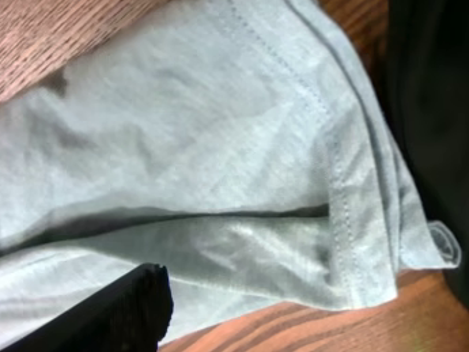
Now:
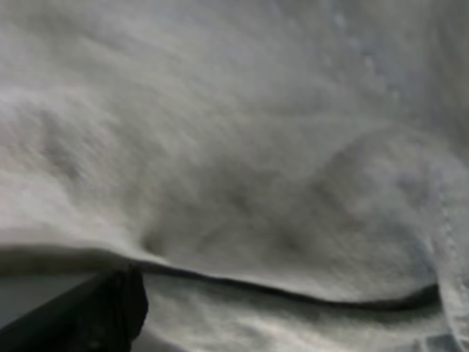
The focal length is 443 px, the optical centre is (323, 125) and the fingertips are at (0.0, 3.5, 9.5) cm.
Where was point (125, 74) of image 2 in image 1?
[183, 99]
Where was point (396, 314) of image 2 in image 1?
[307, 221]
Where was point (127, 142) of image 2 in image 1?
[176, 138]
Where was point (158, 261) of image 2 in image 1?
[186, 210]
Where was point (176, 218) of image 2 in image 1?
[200, 174]
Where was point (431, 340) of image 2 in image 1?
[328, 236]
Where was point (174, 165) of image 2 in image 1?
[200, 147]
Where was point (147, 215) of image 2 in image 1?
[186, 173]
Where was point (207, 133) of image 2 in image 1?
[216, 130]
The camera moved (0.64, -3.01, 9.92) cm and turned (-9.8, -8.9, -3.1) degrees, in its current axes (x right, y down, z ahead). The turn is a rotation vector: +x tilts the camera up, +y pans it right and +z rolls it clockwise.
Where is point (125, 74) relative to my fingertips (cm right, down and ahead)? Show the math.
In image 1: (183, 99)
Lens distortion: small
Corrected for the turn = (183, 99) rotated by (9.8, 8.9, 3.1) degrees = (257, 18)
Shift in x = 257 - 125 = 132 px
Pixels from centre = 257 - 323 = -66 px
Depth = (focal length * move right - pixels from centre * move ahead) / shift = (443 * 0.64 - (-66) * 9.92) / 132 = (283.52 - (-654.72)) / 132 = 938.24 / 132 = 7.1 cm
Right of the camera = (x - centre x) * depth / focal length = (125 - 323) * 7.1 / 443 = -3.2 cm
Down from the camera = (y - centre y) * depth / focal length = (74 - 125) * 7.1 / 443 = -0.8 cm
From the fingertips = (right, down, depth) - fingertips = (-3.2, -0.8, 7.1) - (0.0, 3.5, 9.5) = (-3.2, -4.3, -2.4) cm
Is that point where the fingertips would close? no
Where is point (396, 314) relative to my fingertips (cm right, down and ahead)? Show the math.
In image 1: (307, 221)
Lens distortion: small
Corrected for the turn = (307, 221) rotated by (9.8, 8.9, 3.1) degrees = (373, 145)
Shift in y = 145 - 314 = -169 px
Pixels from centre = 145 - 125 = 20 px
Depth = (focal length * move down - pixels from centre * move ahead) / shift = (443 * (-3.01) - 20 * 9.92) / (-169) = (-1333.43 - 198.4) / (-169) = -1531.83 / (-169) = 9.1 cm
Right of the camera = (x - centre x) * depth / focal length = (396 - 323) * 9.1 / 443 = 1.5 cm
Down from the camera = (y - centre y) * depth / focal length = (314 - 125) * 9.1 / 443 = 3.9 cm
From the fingertips = (right, down, depth) - fingertips = (1.5, 3.9, 9.1) - (0.0, 3.5, 9.5) = (1.5, 0.4, -0.4) cm
Is that point where the fingertips would close? yes
